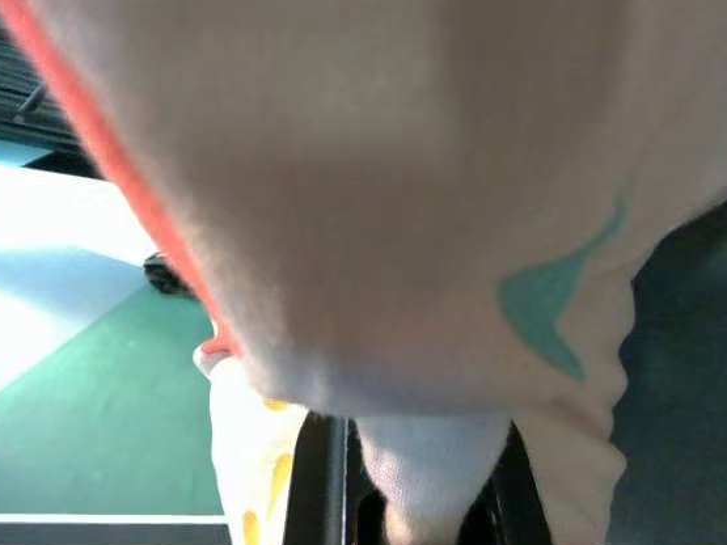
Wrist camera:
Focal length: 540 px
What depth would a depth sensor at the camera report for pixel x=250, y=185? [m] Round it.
0.08 m
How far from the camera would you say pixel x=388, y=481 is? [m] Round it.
0.06 m
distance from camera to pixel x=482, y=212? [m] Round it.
0.07 m
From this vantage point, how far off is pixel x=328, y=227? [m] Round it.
0.07 m
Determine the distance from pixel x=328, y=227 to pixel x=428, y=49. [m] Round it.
0.03 m
